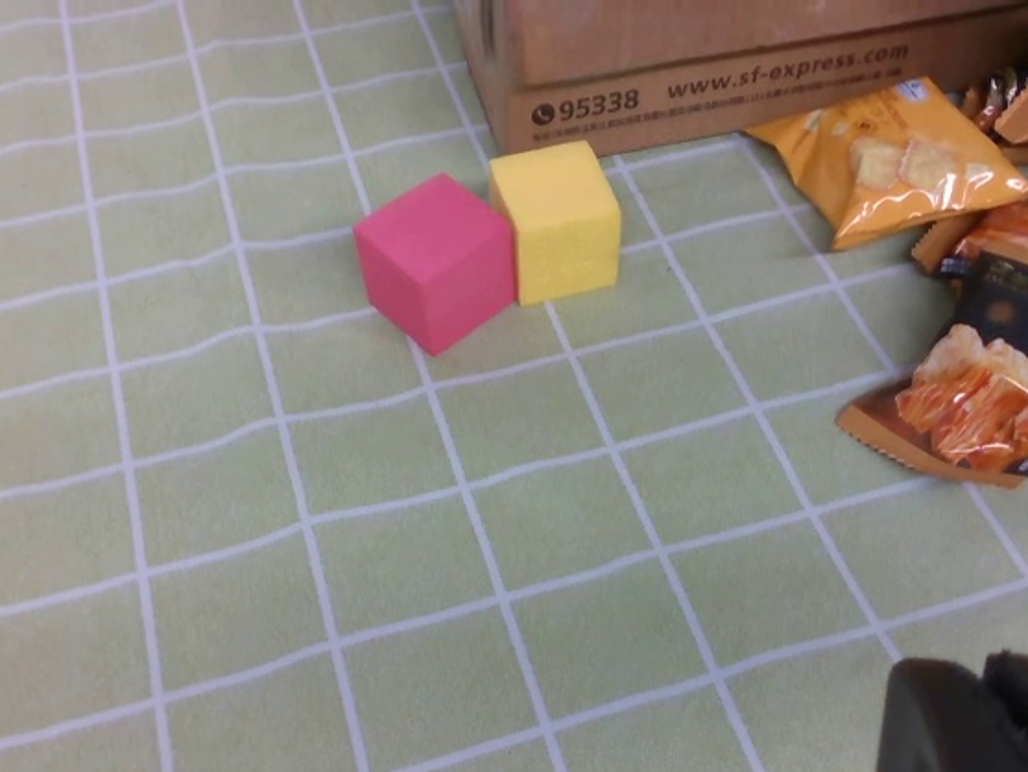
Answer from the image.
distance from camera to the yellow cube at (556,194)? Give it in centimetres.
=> 37.2 centimetres
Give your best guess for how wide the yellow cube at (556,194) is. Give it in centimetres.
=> 3.5 centimetres
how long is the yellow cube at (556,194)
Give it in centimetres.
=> 4.9 centimetres
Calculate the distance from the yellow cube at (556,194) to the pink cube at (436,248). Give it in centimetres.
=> 4.6 centimetres
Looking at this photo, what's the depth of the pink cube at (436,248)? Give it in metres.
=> 0.358 metres
